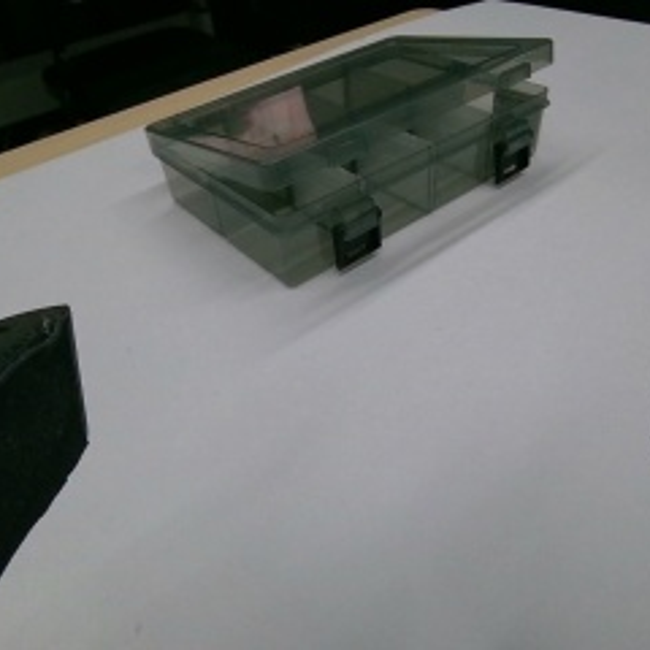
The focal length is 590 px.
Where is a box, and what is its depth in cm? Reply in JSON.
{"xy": [312, 161], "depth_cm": 26.9}
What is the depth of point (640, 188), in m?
0.329
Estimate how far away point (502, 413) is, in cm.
22.1
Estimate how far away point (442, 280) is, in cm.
28.3
